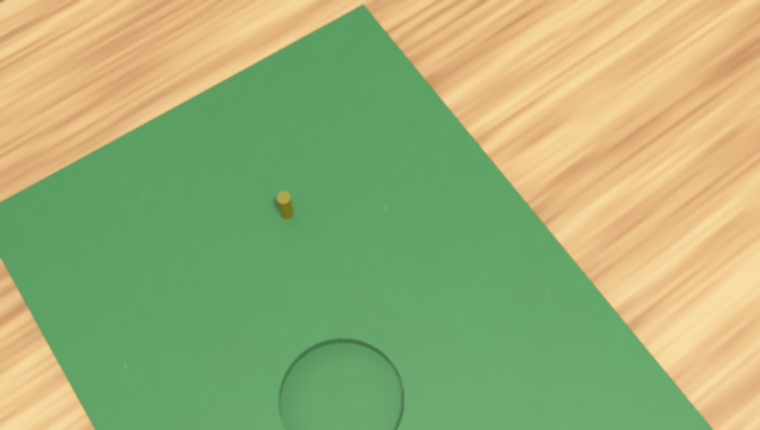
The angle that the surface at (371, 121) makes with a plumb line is 90°.
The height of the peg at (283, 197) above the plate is 0.5 in.
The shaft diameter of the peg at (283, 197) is 0.2 in.
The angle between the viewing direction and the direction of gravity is 25°.
